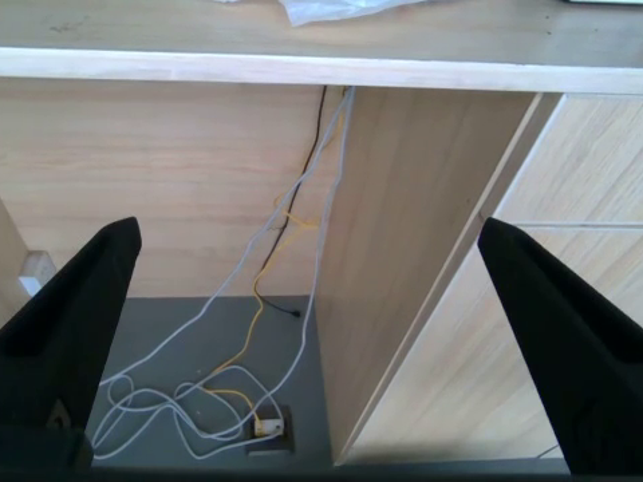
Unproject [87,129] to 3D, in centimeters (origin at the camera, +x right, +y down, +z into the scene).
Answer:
(-44.7, -21.3, 81.5)

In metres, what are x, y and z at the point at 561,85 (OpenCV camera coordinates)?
(0.169, -0.110, 0.337)

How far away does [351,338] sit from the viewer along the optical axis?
858mm

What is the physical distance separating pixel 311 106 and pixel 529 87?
531 mm

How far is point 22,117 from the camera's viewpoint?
780mm

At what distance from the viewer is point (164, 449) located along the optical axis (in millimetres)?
977

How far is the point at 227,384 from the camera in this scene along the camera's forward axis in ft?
3.526

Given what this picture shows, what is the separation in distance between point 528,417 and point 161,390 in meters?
0.783

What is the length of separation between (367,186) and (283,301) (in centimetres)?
58.0

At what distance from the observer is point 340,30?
0.326 meters

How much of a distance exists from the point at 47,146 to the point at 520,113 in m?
0.839

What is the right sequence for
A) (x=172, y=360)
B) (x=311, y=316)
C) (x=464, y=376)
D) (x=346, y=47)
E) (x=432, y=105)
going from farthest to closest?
(x=311, y=316) > (x=172, y=360) > (x=464, y=376) > (x=432, y=105) > (x=346, y=47)

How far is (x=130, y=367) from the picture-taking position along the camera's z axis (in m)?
1.064

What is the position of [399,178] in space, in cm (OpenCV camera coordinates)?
(10.1, -8.2, 60.9)

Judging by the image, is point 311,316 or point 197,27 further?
point 311,316

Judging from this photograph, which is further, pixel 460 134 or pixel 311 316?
pixel 311 316

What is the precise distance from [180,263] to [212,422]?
39.5 cm

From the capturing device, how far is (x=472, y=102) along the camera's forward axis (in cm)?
43.0

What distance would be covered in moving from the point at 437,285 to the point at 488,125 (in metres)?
0.182

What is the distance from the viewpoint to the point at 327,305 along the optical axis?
106.9 centimetres

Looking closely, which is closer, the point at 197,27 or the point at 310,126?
the point at 197,27

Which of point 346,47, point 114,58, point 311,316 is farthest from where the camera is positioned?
point 311,316

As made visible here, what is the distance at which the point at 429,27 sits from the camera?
34.2 centimetres
